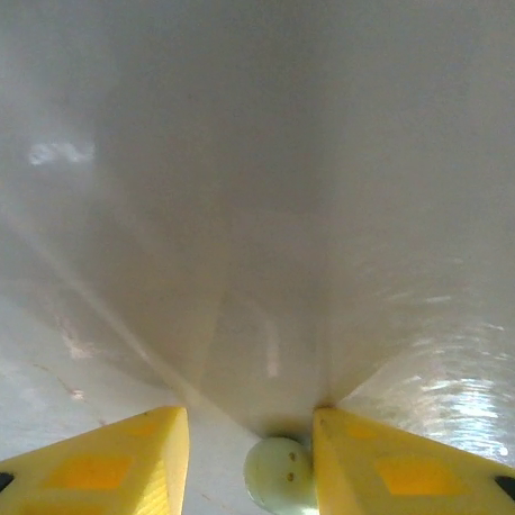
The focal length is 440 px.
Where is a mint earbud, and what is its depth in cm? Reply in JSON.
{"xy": [280, 478], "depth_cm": 8.7}
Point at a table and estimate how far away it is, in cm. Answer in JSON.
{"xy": [247, 169], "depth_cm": 5.0}
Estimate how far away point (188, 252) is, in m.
0.060
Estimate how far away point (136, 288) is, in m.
0.066
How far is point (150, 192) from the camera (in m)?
0.054
